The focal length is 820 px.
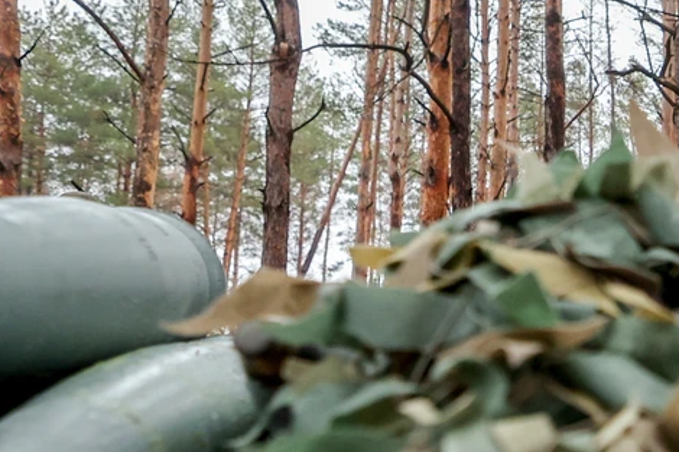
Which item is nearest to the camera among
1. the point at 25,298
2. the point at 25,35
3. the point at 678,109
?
the point at 25,298

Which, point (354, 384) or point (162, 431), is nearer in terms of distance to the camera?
point (354, 384)

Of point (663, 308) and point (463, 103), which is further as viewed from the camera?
point (463, 103)

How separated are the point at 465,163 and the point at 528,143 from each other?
2100 centimetres

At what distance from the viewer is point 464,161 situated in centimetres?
561

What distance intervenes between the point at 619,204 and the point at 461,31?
17.5 feet

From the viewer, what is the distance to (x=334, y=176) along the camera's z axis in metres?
29.6

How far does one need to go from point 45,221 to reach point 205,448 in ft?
0.85

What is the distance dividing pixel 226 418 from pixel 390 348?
26 centimetres

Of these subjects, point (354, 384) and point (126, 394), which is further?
point (126, 394)

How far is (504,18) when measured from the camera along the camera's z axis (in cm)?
1433

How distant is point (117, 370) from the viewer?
0.78 metres

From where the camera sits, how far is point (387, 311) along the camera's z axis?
587 mm

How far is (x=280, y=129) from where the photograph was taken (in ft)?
18.3

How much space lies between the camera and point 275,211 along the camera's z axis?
18.0 ft

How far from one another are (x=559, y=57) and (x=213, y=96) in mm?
16311

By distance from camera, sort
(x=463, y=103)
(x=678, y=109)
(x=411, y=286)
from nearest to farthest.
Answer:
1. (x=411, y=286)
2. (x=678, y=109)
3. (x=463, y=103)

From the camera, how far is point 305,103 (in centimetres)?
2826

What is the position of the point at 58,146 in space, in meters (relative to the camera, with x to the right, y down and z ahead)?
(-7.53, -2.19, 22.86)

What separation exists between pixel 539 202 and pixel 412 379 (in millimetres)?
200

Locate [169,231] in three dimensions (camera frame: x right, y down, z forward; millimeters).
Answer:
(-195, 5, 983)

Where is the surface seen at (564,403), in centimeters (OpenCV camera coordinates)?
(15, 12, 54)

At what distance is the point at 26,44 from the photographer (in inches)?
825
